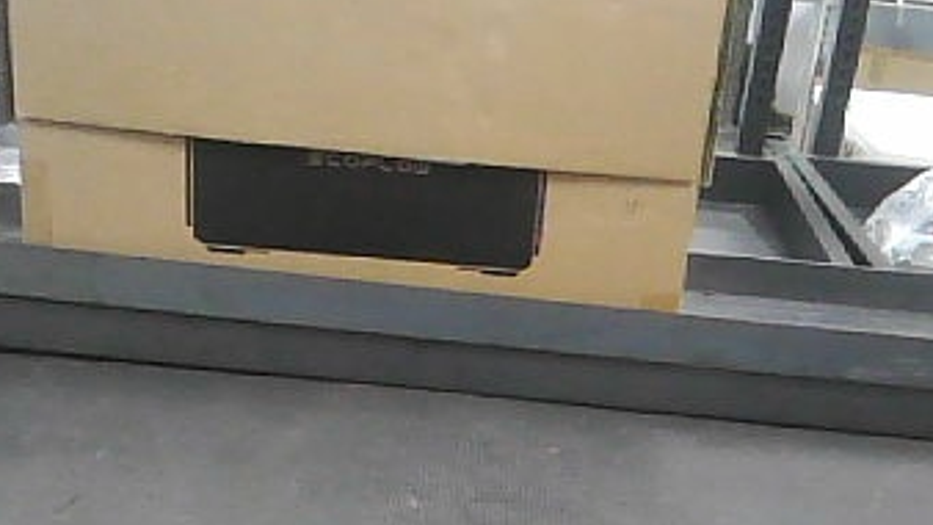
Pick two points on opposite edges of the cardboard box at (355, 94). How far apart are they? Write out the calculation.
Real span ≈ 43.9 cm
Opposite edges: (11, 56), (711, 134)
Apparent span = √((711 - 11)² + (134 - 56)²) = 704 px
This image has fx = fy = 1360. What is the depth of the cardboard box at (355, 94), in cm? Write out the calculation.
Distance = focal length × real span / apparent span = 1360 × 43.9 / 704 = 84.8 cm
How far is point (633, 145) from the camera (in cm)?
88.3
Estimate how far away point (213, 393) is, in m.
0.901
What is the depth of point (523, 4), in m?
0.853
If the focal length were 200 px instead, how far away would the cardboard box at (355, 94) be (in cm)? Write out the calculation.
Distance = focal length × real span / apparent span = 200 × 43.9 / 704 = 12.5 cm
